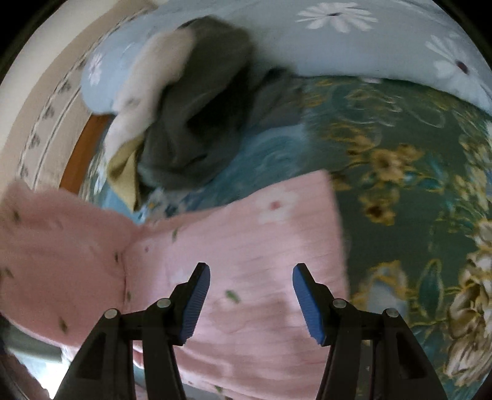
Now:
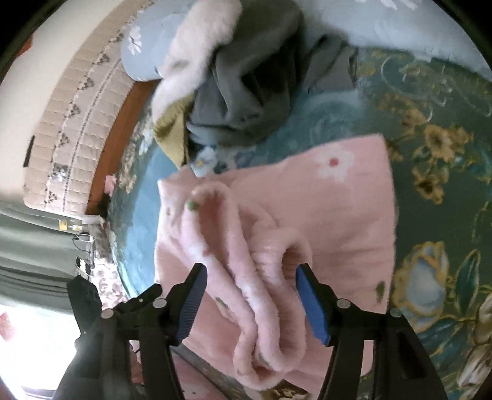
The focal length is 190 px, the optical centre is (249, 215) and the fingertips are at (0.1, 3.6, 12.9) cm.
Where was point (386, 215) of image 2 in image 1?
[332, 249]
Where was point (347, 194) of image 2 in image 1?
[292, 235]
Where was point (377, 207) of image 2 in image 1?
[322, 244]
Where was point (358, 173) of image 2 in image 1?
[301, 213]
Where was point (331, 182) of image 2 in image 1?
[274, 226]
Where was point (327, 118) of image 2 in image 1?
[272, 155]
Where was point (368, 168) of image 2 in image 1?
[311, 206]
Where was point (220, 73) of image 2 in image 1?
[169, 112]
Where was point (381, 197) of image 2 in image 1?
[326, 234]
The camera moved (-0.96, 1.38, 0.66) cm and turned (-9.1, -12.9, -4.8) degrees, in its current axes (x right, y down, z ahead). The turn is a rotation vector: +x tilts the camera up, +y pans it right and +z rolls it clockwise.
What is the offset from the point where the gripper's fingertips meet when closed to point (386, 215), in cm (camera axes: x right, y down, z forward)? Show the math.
Same point in image 1: (332, 249)
Lens distortion: too large to triangulate
Estimated depth: about 11.9 cm
Right of the camera: about 10.6 cm
Down from the camera: about 0.0 cm
Offset = (right, down, depth) - fingertips = (10.6, 0.0, 11.9) - (0.1, 3.6, 12.9) = (10.5, -3.6, -1.0) cm
Between the fingers? no
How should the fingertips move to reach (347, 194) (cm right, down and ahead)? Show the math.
Same point in image 1: (292, 235)
Lens distortion: too large to triangulate
Estimated depth: about 13.3 cm
Right of the camera: about 7.7 cm
Down from the camera: about -1.6 cm
Offset = (right, down, depth) - fingertips = (7.7, -1.6, 13.3) - (0.1, 3.6, 12.9) = (7.6, -5.2, 0.4) cm
Between the fingers? no
